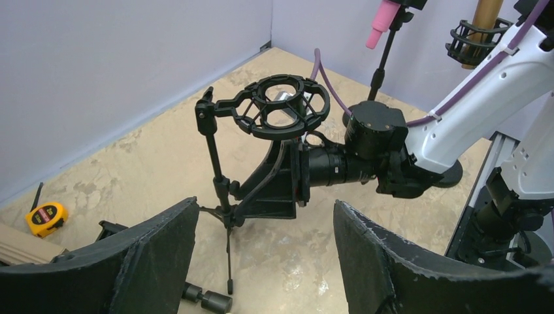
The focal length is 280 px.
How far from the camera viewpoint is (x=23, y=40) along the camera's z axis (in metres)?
0.47

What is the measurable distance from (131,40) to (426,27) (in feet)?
2.22

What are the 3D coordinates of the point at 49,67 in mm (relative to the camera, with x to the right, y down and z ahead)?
(-429, -171, 515)

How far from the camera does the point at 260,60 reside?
0.91m

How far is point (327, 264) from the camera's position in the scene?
0.48 metres

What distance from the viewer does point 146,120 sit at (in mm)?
713

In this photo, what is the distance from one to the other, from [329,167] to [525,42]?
236 millimetres

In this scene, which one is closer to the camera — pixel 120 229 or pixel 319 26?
pixel 120 229

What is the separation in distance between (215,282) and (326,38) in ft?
2.40

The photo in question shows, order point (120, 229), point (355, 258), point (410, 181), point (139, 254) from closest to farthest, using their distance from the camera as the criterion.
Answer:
1. point (139, 254)
2. point (355, 258)
3. point (120, 229)
4. point (410, 181)

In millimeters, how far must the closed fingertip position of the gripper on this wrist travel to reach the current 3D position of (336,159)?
246

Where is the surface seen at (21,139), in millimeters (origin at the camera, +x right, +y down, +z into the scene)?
(-499, -39, 534)

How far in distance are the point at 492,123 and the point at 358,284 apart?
0.31 m

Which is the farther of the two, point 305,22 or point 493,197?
point 305,22

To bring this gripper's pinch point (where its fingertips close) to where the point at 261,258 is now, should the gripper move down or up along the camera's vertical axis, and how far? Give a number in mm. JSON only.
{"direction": "down", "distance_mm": 147}

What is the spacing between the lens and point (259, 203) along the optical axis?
366 mm

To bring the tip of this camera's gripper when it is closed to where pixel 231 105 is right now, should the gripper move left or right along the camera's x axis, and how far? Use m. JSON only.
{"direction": "left", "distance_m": 0.043}

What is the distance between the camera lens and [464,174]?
622 millimetres

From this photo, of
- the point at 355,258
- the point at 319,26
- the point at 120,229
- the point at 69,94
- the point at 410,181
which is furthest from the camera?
the point at 319,26

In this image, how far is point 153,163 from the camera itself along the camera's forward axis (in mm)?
615

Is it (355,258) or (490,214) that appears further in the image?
(490,214)

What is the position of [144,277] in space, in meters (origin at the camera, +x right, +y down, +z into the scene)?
(-0.043, 0.037, 0.087)

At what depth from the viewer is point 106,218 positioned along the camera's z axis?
20.71 inches

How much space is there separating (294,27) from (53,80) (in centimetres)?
66.3

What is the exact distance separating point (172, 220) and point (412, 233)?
0.52 m

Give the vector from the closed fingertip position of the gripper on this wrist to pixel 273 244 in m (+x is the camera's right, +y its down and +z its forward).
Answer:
(-0.006, 0.128, 0.356)

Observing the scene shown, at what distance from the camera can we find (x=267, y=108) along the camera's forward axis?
0.28 m
